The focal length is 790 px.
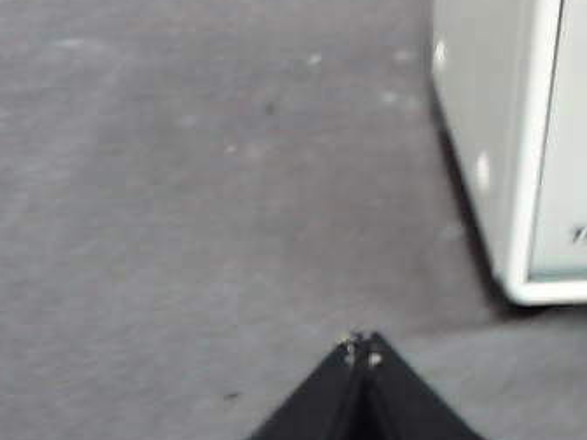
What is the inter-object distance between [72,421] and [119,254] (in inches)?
3.95

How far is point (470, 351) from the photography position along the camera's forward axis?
30.5cm

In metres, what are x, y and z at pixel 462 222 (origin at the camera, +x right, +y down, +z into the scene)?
(0.081, 0.001, 0.378)

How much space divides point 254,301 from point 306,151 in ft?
0.44

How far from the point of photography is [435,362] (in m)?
0.30

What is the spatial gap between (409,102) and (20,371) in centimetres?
28.4

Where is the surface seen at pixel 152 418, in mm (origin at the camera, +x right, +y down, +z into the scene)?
(-49, 70, 289)

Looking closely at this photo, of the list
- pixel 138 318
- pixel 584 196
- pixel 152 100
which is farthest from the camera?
pixel 152 100

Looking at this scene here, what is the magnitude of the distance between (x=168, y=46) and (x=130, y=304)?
0.987 feet

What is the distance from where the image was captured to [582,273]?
11.16 inches

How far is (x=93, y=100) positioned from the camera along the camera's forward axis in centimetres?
51.9

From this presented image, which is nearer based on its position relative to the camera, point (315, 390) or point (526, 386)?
point (315, 390)

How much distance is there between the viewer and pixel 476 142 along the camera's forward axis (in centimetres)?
33.2

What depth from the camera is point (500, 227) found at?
0.29 metres

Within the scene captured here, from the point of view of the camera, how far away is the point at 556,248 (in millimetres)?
279

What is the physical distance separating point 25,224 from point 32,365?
0.11m

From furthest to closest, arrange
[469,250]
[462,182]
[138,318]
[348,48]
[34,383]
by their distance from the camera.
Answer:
[348,48] > [462,182] > [469,250] > [138,318] > [34,383]

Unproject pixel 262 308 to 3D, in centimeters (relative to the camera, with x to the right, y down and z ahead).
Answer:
(-1.3, 3.7, 33.5)

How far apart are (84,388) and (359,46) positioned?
13.92 inches

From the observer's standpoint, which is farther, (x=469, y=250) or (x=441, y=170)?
(x=441, y=170)

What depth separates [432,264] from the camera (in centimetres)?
35.3

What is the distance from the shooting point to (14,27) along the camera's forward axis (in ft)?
2.11

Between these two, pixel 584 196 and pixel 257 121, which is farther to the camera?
pixel 257 121
